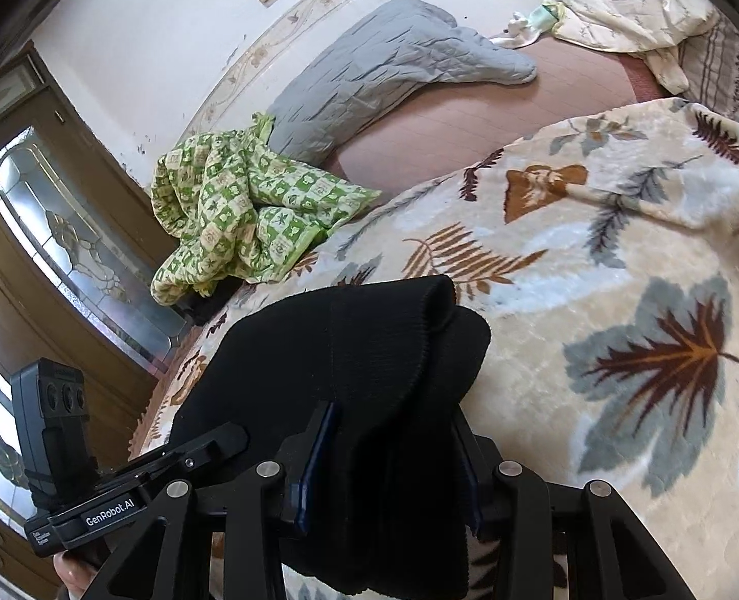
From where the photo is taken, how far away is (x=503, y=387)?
7.70 inches

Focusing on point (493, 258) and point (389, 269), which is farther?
point (389, 269)

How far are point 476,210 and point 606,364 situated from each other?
0.902ft

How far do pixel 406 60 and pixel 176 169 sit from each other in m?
0.53

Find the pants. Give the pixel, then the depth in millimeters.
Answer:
[358, 364], 122 millimeters

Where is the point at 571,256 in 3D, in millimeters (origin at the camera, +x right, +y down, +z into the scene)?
(176, -42, 235)

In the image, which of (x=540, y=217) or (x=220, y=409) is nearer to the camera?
(x=220, y=409)

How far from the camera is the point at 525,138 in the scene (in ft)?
1.49

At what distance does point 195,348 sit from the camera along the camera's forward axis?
2.337 ft

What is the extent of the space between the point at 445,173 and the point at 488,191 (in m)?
0.19

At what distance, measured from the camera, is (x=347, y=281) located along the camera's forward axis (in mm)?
451

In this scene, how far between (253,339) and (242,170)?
586 mm

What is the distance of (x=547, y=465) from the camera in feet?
0.45

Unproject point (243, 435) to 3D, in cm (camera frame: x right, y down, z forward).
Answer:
(-6.8, 7.0, 14.7)

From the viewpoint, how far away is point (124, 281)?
100.4 centimetres

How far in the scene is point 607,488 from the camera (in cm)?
5.4

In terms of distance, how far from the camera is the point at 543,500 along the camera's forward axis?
0.06 meters

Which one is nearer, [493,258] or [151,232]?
[493,258]
